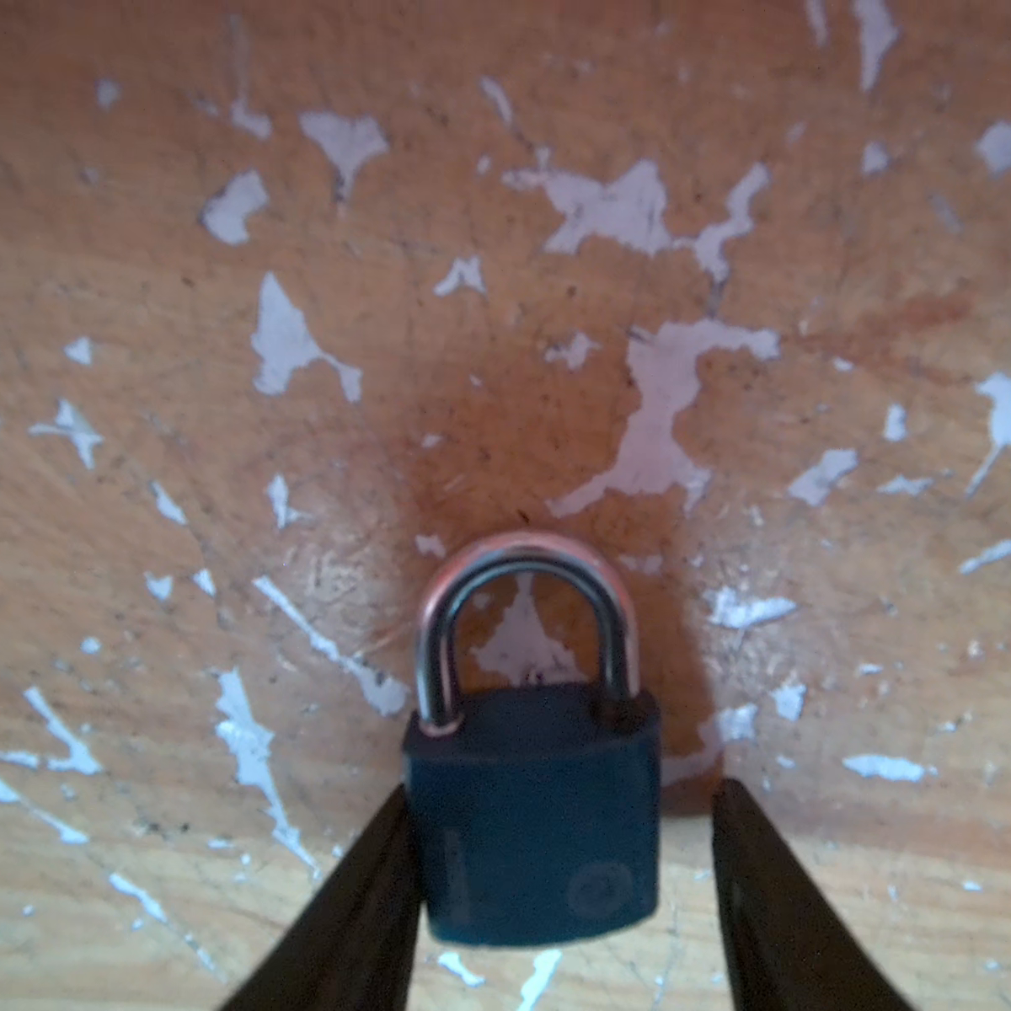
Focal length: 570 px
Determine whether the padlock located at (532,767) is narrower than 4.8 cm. Yes.
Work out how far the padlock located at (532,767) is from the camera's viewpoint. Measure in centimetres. 7.9 cm.
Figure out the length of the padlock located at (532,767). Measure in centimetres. 5.9 cm.
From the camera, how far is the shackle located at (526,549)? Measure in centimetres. 7.9 cm.
